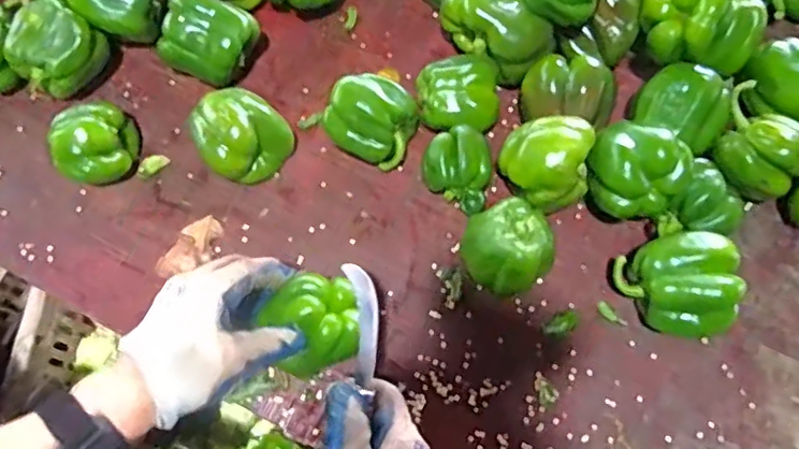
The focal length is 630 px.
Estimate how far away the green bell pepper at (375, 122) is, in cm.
55.9
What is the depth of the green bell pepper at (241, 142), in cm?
56.3
